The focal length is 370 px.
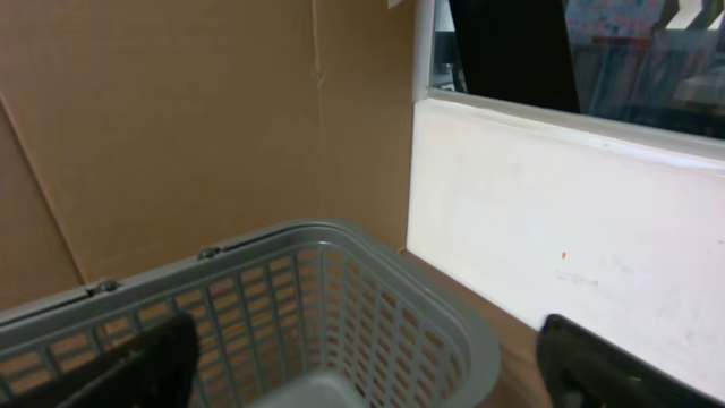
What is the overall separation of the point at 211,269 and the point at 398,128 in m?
0.464

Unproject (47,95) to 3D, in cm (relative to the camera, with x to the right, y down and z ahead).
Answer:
(-34.0, -11.6, 38.9)

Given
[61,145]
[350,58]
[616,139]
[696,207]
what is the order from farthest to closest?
1. [350,58]
2. [616,139]
3. [696,207]
4. [61,145]

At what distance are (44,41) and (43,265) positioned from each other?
258mm

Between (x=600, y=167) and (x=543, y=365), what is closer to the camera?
(x=543, y=365)

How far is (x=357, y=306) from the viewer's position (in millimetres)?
454

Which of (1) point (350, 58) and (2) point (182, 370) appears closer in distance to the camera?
(2) point (182, 370)

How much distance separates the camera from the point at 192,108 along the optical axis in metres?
0.483

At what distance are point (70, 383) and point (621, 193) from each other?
599 mm

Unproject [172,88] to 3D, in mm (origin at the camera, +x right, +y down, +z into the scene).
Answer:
(-242, -146, 461)

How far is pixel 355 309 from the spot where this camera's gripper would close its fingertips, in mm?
381

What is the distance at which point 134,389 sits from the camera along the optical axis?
72 mm

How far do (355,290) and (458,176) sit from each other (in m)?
0.362

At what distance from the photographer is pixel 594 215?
537 mm

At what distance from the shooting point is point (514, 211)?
2.086 ft

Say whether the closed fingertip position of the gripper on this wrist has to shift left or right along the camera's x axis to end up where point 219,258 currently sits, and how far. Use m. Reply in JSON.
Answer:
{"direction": "left", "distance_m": 0.160}

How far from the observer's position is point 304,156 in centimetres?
61.9

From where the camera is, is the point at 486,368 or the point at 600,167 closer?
the point at 486,368

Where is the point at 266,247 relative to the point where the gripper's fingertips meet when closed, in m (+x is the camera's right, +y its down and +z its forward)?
(-0.115, 0.017, 0.342)

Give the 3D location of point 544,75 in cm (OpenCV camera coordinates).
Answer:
(28.0, -20.2, 57.1)

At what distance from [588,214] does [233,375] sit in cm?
54.1

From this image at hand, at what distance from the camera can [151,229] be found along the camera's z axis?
0.505 m

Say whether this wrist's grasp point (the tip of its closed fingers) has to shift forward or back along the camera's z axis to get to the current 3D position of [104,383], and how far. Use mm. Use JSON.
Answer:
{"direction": "back", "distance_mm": 31}

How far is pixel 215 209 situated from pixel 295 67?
0.803ft

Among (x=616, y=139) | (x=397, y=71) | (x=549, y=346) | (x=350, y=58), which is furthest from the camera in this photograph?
(x=397, y=71)

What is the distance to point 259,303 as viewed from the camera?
452mm

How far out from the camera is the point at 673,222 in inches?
18.37
